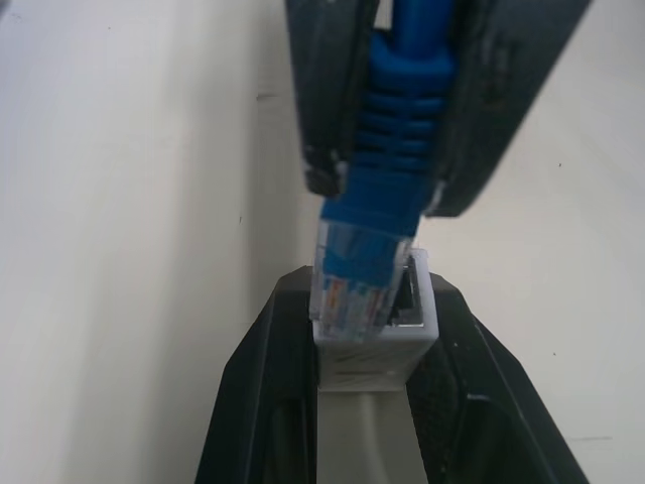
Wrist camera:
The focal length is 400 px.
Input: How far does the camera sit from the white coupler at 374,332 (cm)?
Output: Maybe 6.3 cm.
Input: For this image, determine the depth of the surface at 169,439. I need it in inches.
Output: It's about 3.5 in away.
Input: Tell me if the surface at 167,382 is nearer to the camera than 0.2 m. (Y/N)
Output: Y
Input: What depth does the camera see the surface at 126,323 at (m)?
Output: Roughly 0.101 m.
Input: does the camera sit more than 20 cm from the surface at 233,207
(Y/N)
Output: N
